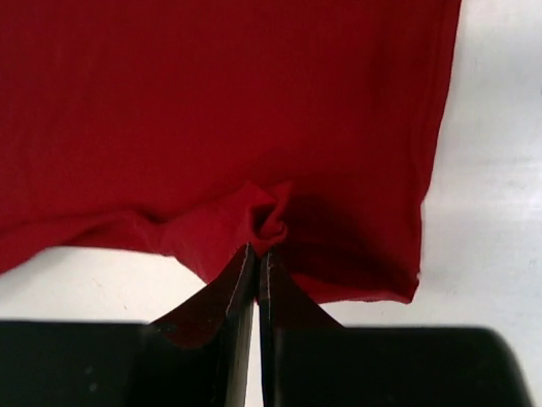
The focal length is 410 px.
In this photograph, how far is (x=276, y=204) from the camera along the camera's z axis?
247 mm

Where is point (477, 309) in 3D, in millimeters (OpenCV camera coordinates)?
(126, 65, 242)

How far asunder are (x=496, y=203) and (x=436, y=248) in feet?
0.139

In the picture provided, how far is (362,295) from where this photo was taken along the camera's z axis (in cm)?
24.0

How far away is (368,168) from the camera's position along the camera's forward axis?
0.234m

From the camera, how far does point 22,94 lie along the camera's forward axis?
13.03 inches

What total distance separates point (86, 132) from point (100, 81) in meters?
0.045

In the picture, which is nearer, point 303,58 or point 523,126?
point 523,126

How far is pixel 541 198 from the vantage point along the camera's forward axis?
0.681 feet

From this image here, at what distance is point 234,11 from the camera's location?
0.781 ft

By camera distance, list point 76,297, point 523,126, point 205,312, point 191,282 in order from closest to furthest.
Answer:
point 205,312 < point 523,126 < point 191,282 < point 76,297

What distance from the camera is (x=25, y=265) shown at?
425 millimetres

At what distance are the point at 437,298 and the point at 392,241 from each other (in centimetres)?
4.9

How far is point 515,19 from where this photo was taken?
187mm

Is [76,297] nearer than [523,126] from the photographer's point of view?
No

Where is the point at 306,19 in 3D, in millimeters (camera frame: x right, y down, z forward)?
(20, -101, 222)

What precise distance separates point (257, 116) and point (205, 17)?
6.7cm

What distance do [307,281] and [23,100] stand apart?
0.909ft

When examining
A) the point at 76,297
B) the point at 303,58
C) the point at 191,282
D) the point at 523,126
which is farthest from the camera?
the point at 76,297

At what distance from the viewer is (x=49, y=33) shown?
0.978ft

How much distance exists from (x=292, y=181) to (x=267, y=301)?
0.548 feet

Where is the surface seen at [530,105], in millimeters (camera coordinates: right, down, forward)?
(128, -48, 196)
